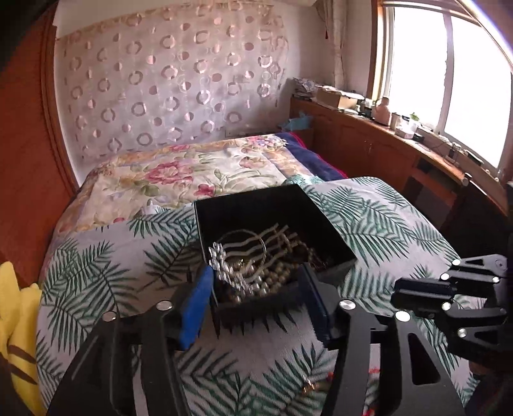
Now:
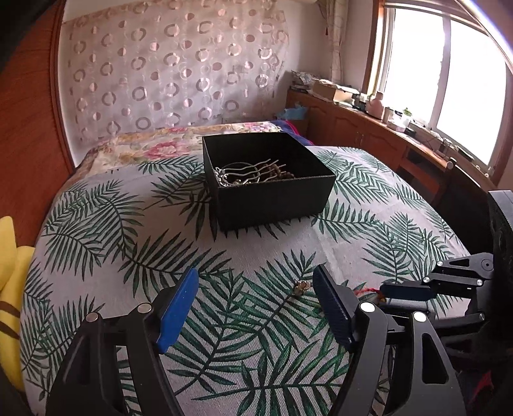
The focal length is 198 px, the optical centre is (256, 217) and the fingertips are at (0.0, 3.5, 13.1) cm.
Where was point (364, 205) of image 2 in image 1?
[383, 266]
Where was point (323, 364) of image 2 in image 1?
out of view
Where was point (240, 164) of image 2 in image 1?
[242, 234]
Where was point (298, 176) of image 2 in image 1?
[311, 248]
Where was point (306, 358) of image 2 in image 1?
out of view
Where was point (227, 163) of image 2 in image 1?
[227, 231]
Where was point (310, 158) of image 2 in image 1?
[327, 227]
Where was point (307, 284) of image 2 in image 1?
[316, 381]
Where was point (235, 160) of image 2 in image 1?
[236, 227]
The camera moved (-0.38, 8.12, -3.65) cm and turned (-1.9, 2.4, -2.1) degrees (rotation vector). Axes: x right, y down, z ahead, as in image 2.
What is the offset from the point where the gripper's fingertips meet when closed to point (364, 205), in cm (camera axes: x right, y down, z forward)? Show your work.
Match in image 1: (383, 266)
Lens distortion: too large to triangulate
Estimated depth: about 26.0 cm
Right of the camera: about 15.9 cm
Down from the camera: about -1.8 cm
From the fingertips = (right, down, depth) - fingertips = (15.9, -1.8, 26.0) - (0.0, 3.5, 13.1) = (15.9, -5.3, 12.9) cm
Between the fingers? no
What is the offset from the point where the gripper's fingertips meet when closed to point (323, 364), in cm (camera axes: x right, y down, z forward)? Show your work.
Match in image 1: out of view, so can't triangulate
Estimated depth: about 11.2 cm
Right of the camera: about 5.1 cm
Down from the camera: about 11.1 cm
From the fingertips = (right, down, depth) - fingertips = (5.1, 11.1, 11.2) - (0.0, 3.5, 13.1) = (5.1, 7.6, -1.9) cm
Between the fingers? no
